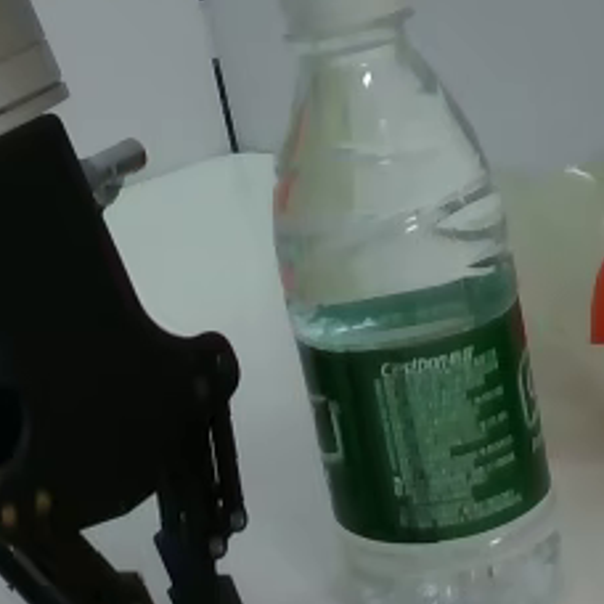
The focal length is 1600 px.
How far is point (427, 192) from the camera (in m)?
0.40
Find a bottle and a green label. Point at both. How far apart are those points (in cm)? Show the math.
Bottle: pixel (390, 223), depth ≈ 40.0 cm
Green label: pixel (427, 427), depth ≈ 40.9 cm
Gap in the image plane ≈ 5.3 cm
Depth gap = 40.9 - 40.0 = 0.9 cm
Straight-line distance = sqrt(gap in the image plane^2 + depth gap^2) = sqrt(5.3^2 + 0.9^2) = 5.4 cm
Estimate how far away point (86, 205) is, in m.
0.39
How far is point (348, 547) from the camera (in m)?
0.44
